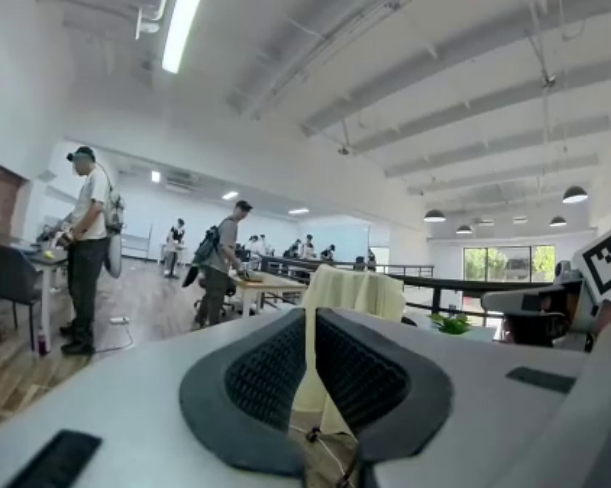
What depth would a depth sensor at the camera report for point 312,44 (feet)? A rough figure will do. Answer in a sentence.
It's roughly 6 feet from the lens.

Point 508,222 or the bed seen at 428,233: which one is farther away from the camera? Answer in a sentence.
No bed in view, so I can't say.

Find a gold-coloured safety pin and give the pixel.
This photo doesn't show any gold-coloured safety pin.

Along the optical axis, what's the offset from the garment seen at 351,293 to point 232,74 (feet)? A rough figure will do. Tell me briefly.
Roughly 6 feet farther from the camera.

